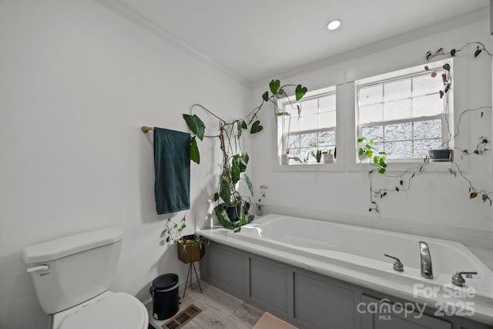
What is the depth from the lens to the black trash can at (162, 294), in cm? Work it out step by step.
Opposite edges: (163, 273), (165, 319)
Real size across the view ≈ 38.7 cm
Apparent size = √((165 - 163)² + (319 - 273)²) = 46 px
Focal length ≈ 200 px
Depth = focal length × real size / apparent size = 200 × 38.7 / 46 = 168.3 cm
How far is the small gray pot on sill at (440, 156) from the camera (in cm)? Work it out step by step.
Opposite edges: (428, 155), (452, 155)
Real size across the view ≈ 21.8 cm
Apparent size = 452 - 428 = 24 px
Depth = focal length × real size / apparent size = 200 × 21.8 / 24 = 181.7 cm
